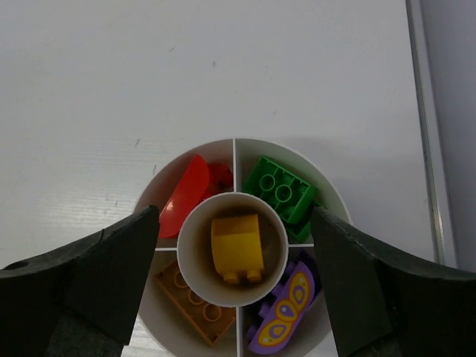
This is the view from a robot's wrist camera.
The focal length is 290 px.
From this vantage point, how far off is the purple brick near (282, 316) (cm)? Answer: That's 18.3 cm.
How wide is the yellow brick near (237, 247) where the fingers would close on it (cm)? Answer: I'd put it at 2.8 cm.
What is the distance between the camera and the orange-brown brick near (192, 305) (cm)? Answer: Approximately 20.1 cm.
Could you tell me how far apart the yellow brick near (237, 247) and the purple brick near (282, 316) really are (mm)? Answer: roughly 57 mm
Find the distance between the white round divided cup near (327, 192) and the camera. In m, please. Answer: I'd say 0.197 m.
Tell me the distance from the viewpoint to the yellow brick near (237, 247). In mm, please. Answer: It's roughly 169 mm from the lens.
